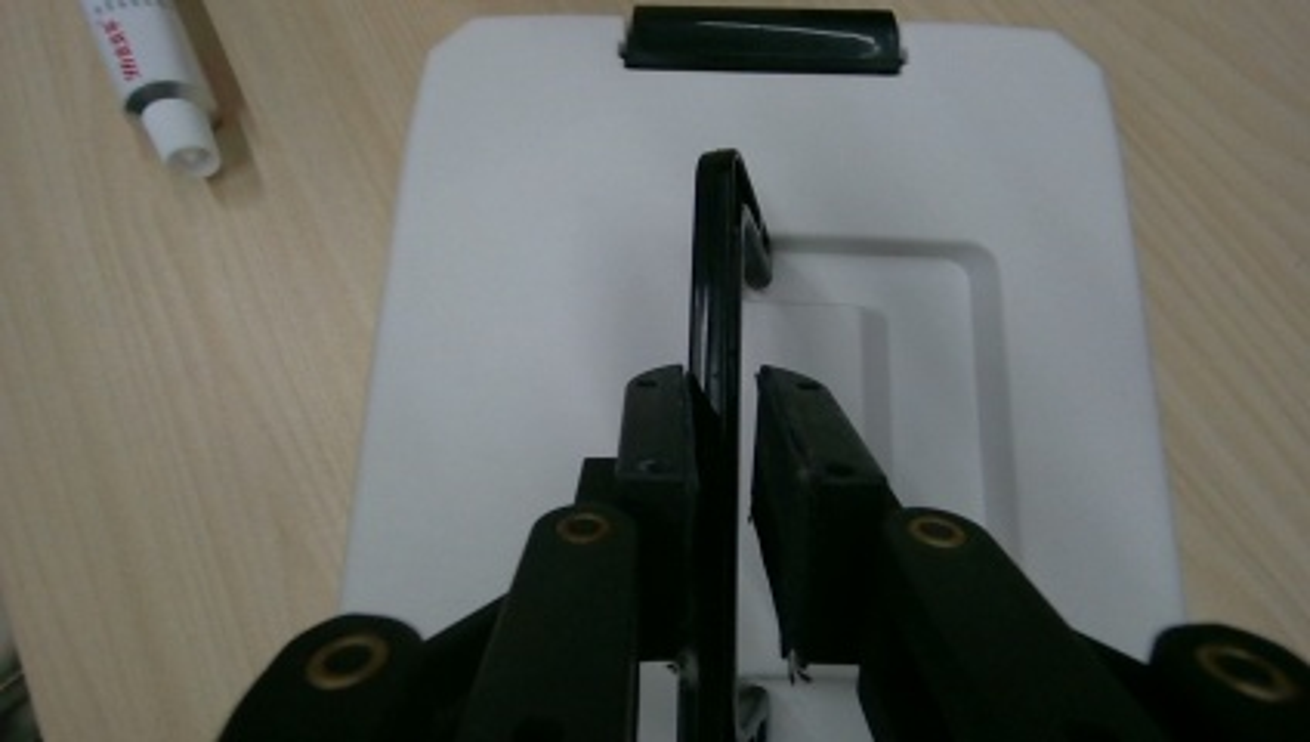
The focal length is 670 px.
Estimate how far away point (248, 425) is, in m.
0.174
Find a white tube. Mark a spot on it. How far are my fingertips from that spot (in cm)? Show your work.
Where the fingertips would meet: at (707, 410), depth ≈ 11.2 cm
White tube: at (137, 32), depth ≈ 18.0 cm
Ahead = object depth - fingertip depth = 18.0 - 11.2 = 6.8 cm
Right of the fingertips ≈ -14.8 cm
Down from the fingertips ≈ -9.8 cm
Total distance = √(ahead² + right² + down²) = √(6.8² + (-14.8)² + (-9.8)²) = 19.0 cm
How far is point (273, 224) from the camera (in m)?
0.188
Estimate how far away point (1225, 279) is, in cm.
18.2
